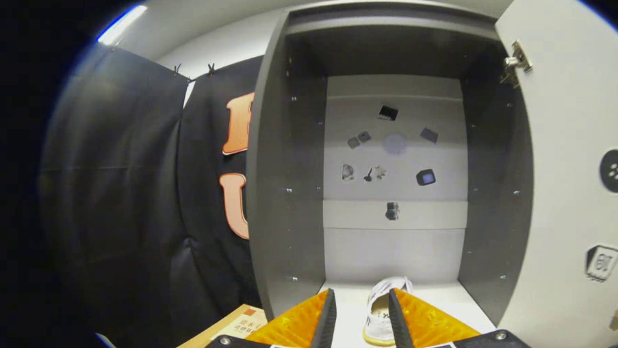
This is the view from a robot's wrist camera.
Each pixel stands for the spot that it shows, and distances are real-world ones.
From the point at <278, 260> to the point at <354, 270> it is 271 mm.
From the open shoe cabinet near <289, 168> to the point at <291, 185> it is 30 mm.
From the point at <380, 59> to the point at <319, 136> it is 250 mm.
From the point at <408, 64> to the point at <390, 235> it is 469 mm.
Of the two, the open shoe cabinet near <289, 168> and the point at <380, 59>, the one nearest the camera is the open shoe cabinet near <289, 168>.
